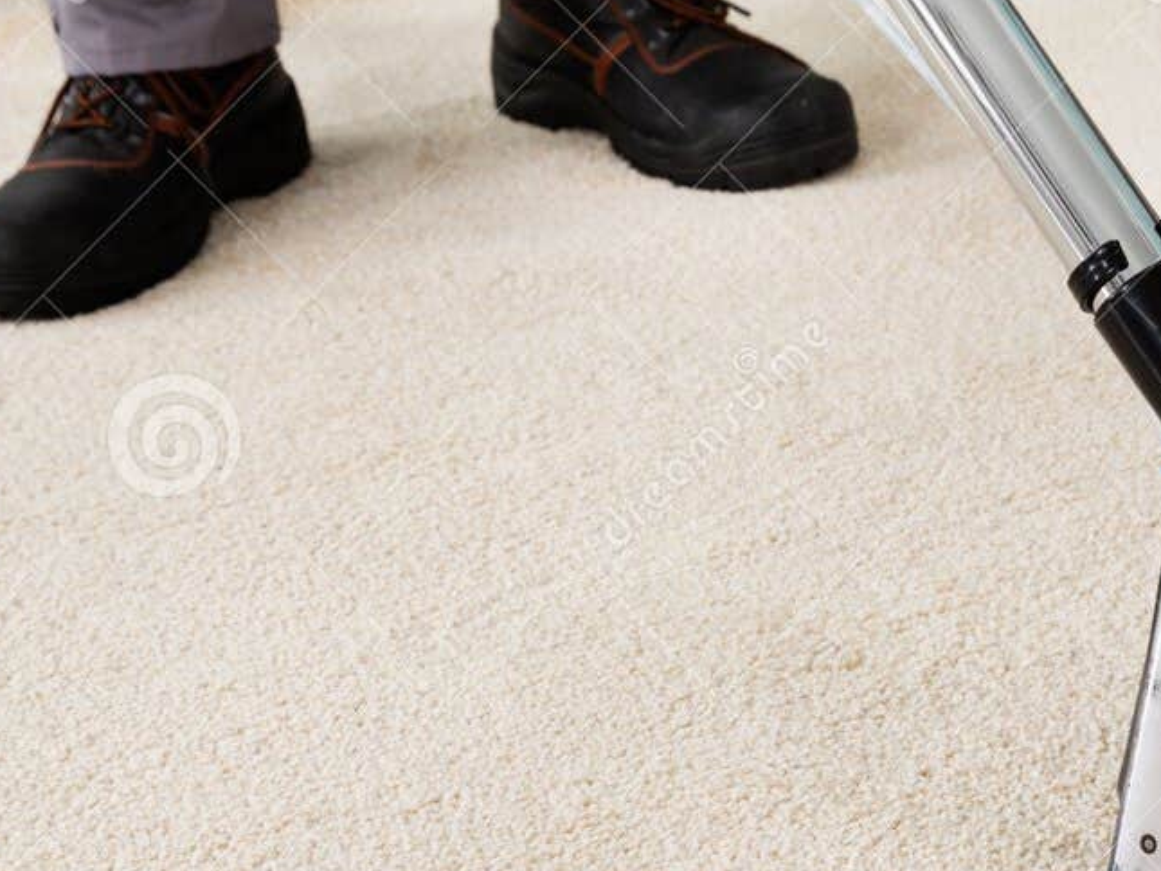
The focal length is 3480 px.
Of point (128, 472) and the black work boot at (670, 85), is the latter farther from the camera? True or false?
=> true
Guess how far point (503, 706) is from the lens. [m]
=> 1.60
Depth reading at point (938, 578) (m)?
=> 1.68
Is it more than 0.74 m from the camera to point (857, 657)? True or false?
=> true
